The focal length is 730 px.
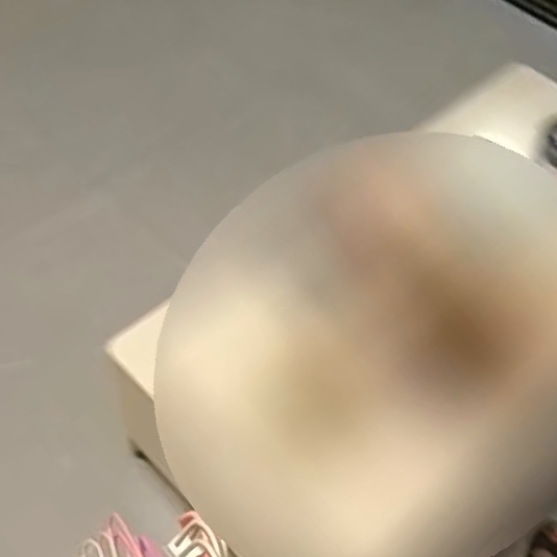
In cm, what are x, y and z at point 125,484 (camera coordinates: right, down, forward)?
(-32.8, 44.1, 150.4)

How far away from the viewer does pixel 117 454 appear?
1.517 m

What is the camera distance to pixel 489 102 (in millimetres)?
1734

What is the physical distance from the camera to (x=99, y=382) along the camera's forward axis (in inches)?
61.50

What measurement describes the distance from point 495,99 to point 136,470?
1.156m

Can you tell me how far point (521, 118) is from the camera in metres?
1.697

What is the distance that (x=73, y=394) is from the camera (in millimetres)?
1570

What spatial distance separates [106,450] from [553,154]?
1.174 meters

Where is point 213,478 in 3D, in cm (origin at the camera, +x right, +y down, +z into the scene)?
(-13.9, 42.4, 150.0)

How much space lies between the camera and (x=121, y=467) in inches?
59.58

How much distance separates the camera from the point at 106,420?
1539 millimetres

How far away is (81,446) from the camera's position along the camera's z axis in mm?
1526

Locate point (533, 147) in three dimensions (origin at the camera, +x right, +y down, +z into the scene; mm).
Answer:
(560, -283, 1686)

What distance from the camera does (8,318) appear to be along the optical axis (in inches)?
76.70
